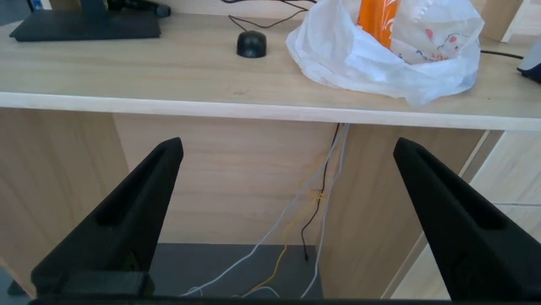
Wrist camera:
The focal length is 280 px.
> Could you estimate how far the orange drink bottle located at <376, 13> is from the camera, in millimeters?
roughly 422 millimeters
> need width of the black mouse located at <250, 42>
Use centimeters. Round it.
roughly 5 centimeters
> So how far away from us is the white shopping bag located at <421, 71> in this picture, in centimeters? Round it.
roughly 32 centimeters
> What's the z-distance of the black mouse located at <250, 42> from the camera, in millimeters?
roughly 457 millimeters
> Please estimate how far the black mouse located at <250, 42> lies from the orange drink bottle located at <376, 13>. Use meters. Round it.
roughly 0.20 meters
